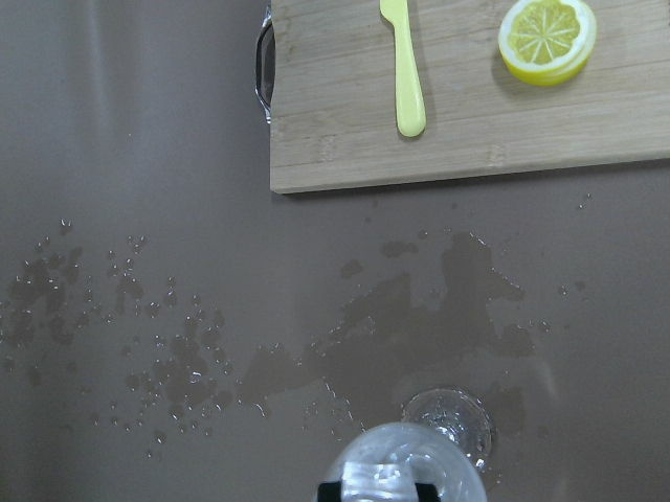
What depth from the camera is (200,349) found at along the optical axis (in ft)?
1.464

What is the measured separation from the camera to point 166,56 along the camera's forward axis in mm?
494

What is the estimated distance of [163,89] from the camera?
1.614 feet

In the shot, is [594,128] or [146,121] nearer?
[594,128]

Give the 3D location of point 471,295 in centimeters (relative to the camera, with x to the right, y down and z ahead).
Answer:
(10.3, 3.5, 36.8)

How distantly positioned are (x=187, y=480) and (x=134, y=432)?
2.85 inches

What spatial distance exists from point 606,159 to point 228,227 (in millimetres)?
312

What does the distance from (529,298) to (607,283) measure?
5.2 centimetres

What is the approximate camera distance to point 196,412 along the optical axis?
0.441 meters

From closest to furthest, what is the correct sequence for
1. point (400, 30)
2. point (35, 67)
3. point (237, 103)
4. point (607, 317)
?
point (607, 317) < point (400, 30) < point (237, 103) < point (35, 67)

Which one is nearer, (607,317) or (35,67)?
(607,317)

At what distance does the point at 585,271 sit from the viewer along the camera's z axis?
343 millimetres

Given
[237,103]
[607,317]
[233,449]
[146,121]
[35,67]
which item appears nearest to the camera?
[607,317]

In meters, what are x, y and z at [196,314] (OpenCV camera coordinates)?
(-0.131, 0.061, 0.452)

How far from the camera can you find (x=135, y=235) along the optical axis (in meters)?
0.486

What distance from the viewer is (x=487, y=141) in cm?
36.0

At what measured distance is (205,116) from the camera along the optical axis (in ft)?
1.543

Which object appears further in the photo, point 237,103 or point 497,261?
point 237,103

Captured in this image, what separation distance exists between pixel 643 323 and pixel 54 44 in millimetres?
646

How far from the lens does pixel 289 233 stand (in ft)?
1.399

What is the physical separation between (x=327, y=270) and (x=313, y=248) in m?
0.023

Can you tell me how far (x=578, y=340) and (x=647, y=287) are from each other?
2.27 inches

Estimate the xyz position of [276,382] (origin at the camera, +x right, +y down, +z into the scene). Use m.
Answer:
(-0.051, 0.114, 0.417)
